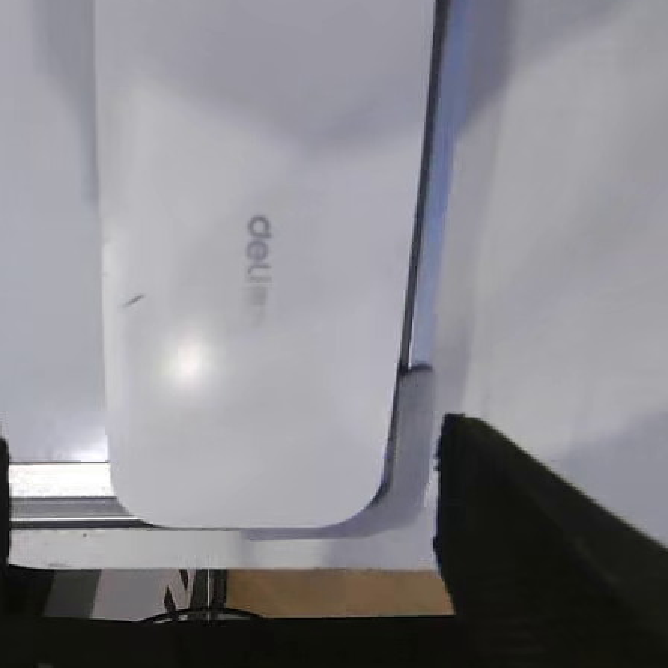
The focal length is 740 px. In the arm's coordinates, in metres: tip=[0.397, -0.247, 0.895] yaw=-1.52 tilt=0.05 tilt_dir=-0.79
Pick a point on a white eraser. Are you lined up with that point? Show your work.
White eraser: at (264, 248)
Going straight down, the gripper lands at: (212, 372)
Error right in the picture ≈ 0.009 m
Error up in the picture ≈ 0.027 m
Picture right, in the arm's axes = (cos(yaw), sin(yaw)) = (cos(-1.52), sin(-1.52)) = (0.051, -0.999)
Picture up, in the arm's axes = (-sin(yaw), cos(yaw)) = (0.999, 0.051)
Move = error right * picture right + error up * picture up = 0.009 * (0.051, -0.999) + 0.027 * (0.999, 0.051) = (0.027, -0.008) m
Goal = tip + move = (0.397, -0.247) + (0.027, -0.008) = (0.424, -0.255) m
Distance to move = sqrt(0.027^2 + (-0.008)^2) = 0.028 m
Lined up (within 0.02 m)? 0.028 >= 0.02, so no
